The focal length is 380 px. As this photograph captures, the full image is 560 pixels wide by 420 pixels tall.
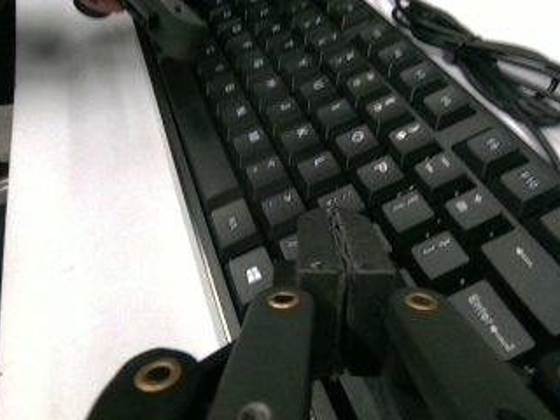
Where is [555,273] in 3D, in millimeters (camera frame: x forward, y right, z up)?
(109, 81, -19)

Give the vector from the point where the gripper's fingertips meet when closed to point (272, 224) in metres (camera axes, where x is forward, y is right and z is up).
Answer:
(0.028, -0.015, 0.001)

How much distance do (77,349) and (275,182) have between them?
9.9 centimetres

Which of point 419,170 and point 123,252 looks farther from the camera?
point 123,252

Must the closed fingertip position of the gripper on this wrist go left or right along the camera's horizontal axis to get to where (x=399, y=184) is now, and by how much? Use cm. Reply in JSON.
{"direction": "right", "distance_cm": 3.2}

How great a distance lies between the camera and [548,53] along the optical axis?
188 millimetres

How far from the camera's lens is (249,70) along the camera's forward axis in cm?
19.3

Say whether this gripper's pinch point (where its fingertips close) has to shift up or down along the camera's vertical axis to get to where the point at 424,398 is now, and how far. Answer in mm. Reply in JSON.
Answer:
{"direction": "down", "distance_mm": 19}

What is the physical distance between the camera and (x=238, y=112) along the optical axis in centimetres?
17.8

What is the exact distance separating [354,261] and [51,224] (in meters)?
0.168

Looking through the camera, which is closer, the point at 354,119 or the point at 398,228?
the point at 398,228

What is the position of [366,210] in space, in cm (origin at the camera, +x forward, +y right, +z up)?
(13.8, 3.2, 0.0)

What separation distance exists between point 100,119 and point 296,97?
0.120 metres

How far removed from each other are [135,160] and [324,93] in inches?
4.04

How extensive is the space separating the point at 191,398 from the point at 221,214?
10.0 centimetres

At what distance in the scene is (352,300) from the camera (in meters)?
0.073

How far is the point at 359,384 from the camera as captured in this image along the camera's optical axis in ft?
0.286

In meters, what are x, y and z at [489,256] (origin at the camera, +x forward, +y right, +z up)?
(0.116, 0.065, -0.014)

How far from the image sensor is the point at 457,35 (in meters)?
0.190

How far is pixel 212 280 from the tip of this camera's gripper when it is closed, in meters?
0.049

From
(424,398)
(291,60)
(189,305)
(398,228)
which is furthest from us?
(291,60)

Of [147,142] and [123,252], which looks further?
[147,142]

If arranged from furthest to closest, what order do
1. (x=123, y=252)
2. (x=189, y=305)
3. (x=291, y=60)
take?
(x=291, y=60)
(x=123, y=252)
(x=189, y=305)

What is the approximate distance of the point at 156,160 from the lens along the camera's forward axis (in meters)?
0.196

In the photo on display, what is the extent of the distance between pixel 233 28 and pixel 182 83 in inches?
1.84

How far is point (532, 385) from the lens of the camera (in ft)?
0.174

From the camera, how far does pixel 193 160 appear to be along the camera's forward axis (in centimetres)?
17.0
